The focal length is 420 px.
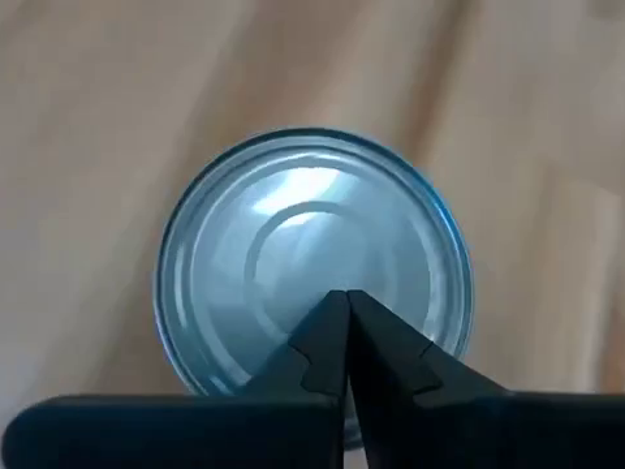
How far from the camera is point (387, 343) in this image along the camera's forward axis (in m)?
0.074

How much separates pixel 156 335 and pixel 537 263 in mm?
141

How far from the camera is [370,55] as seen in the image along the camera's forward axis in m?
0.172

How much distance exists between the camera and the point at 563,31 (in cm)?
19.9

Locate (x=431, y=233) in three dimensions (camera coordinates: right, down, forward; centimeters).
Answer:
(3.6, 0.0, 12.7)

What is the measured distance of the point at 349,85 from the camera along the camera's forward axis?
166mm

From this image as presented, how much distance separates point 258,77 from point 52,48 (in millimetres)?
71

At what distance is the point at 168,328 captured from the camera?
0.362 feet

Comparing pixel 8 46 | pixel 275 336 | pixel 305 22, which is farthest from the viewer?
pixel 305 22

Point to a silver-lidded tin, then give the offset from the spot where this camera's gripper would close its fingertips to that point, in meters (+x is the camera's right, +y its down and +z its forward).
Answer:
(311, 262), offset (-0.010, -0.012, 0.013)

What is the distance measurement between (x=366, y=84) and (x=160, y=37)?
7.9 centimetres

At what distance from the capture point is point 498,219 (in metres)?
0.165

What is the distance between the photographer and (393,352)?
0.232 feet

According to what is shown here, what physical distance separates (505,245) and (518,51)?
0.305 feet

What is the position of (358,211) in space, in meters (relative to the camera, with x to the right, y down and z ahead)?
(0.014, -0.007, 0.125)

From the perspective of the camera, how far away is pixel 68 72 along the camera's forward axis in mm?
143

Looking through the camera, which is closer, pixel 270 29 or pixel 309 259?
pixel 309 259

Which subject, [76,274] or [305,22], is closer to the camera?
[76,274]
